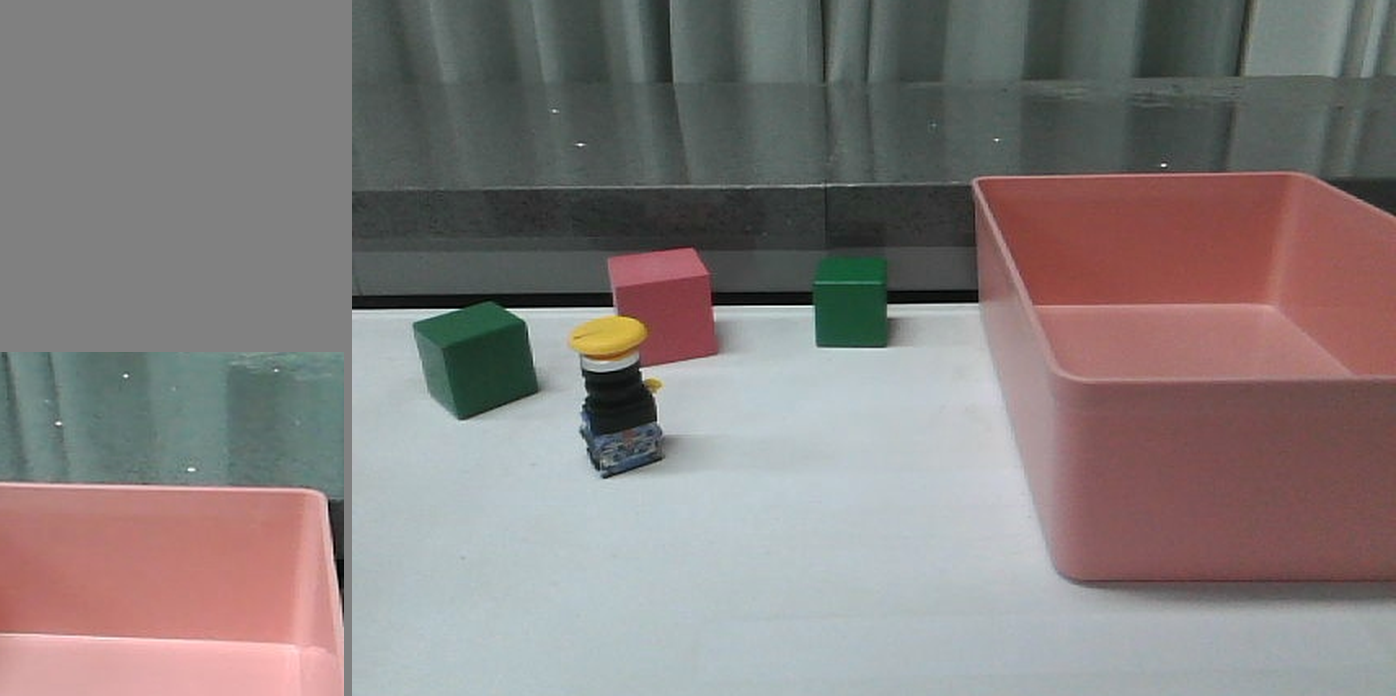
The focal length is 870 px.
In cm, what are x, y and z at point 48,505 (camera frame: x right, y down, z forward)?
(-7.2, -1.1, 51.2)

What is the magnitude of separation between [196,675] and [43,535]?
12.3 cm

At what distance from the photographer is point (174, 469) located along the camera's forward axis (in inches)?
22.03

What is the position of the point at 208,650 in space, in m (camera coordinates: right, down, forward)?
(0.022, 0.076, 0.517)

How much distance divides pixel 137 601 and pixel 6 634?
8.8cm

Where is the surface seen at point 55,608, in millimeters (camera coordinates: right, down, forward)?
(-71, 52, 532)

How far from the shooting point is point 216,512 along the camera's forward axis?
1.646 ft

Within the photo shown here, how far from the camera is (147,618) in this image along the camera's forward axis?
0.527 m

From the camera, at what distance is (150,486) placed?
1.661 ft

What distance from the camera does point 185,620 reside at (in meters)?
0.524

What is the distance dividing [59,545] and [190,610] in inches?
3.44

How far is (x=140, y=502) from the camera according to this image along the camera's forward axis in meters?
0.505

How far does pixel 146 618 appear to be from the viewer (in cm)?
52.8

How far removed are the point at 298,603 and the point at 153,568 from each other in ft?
0.290

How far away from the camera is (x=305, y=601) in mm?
500

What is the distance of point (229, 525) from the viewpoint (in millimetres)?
503
